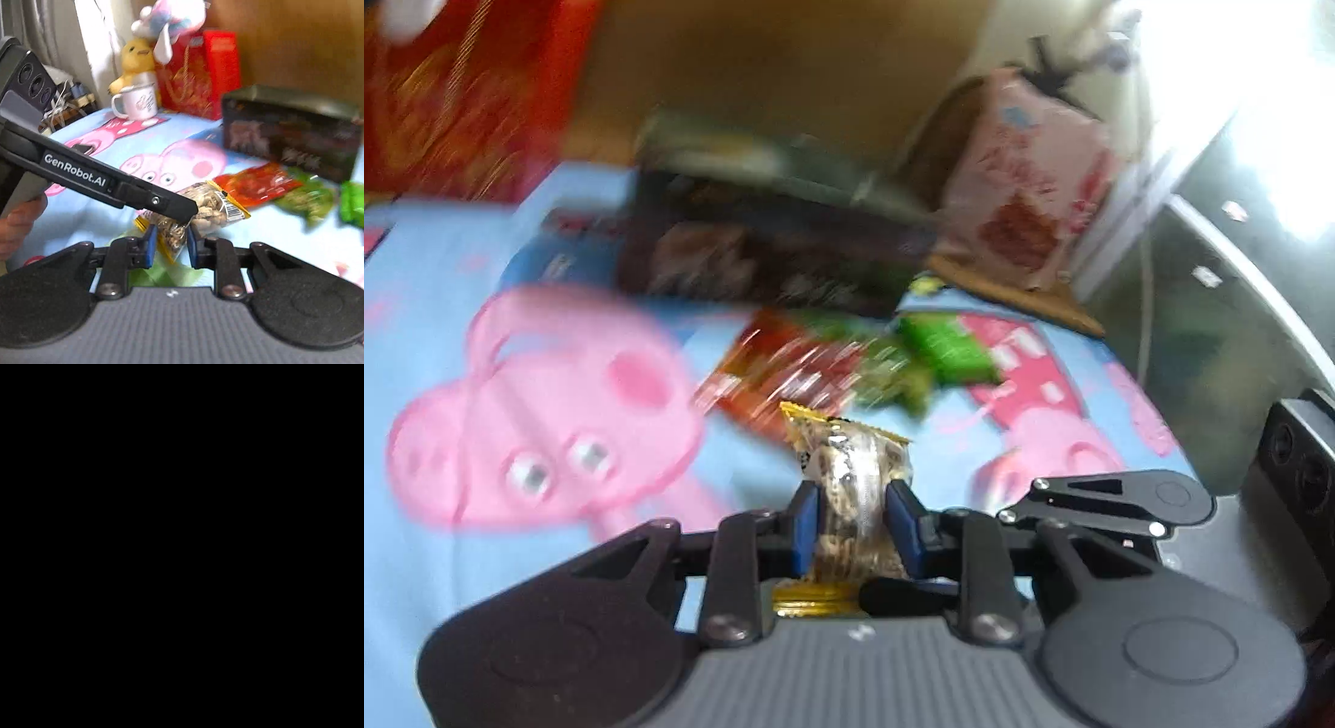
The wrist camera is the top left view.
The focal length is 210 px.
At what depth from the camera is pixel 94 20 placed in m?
0.600

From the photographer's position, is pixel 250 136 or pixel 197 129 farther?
pixel 197 129

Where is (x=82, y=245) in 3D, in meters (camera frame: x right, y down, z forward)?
(-0.045, 0.030, 0.086)

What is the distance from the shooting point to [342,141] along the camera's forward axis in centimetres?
18.8

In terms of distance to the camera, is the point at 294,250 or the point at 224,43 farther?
the point at 224,43

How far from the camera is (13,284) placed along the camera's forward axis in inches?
1.77

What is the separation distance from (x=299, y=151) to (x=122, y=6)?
32.69 inches

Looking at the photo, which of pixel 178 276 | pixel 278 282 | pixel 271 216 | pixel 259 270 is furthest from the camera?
pixel 271 216

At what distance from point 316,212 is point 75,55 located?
0.988 meters

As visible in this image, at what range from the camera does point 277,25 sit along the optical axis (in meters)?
0.317

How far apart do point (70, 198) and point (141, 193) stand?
22.3 centimetres

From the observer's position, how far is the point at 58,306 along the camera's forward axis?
0.138 ft

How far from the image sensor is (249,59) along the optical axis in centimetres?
41.7

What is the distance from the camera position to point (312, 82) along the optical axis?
0.342 m

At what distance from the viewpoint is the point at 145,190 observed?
131 mm

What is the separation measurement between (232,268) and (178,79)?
19.08 inches

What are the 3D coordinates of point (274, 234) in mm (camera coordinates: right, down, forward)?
(87, 49, 181)

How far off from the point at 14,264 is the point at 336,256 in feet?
1.155

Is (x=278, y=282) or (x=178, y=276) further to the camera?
(x=178, y=276)

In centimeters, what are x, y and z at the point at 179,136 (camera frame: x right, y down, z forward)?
(-0.4, -9.2, 41.4)

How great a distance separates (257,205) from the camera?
216 mm

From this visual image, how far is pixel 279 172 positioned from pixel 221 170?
8.1 cm

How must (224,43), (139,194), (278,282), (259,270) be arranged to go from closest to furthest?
1. (278,282)
2. (259,270)
3. (139,194)
4. (224,43)
